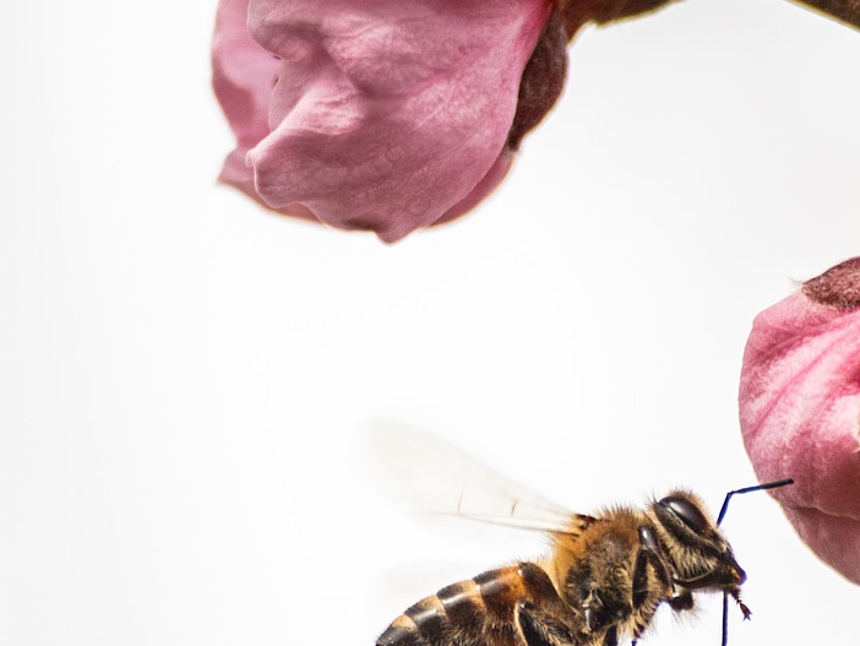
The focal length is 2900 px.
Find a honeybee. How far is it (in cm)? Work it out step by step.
Pixel: (550, 589)
Opposite edges: (387, 627), (739, 566)
Size in the image = √((739 − 387)² + (627 − 566)²) = 357 px
Actual size ≈ 1.3 cm
Distance = focal length × actual size / size in the image = 2900 × 1.3 / 357 = 10.6 cm
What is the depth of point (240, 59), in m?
0.095
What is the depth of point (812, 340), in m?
0.092
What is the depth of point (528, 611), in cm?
10.7
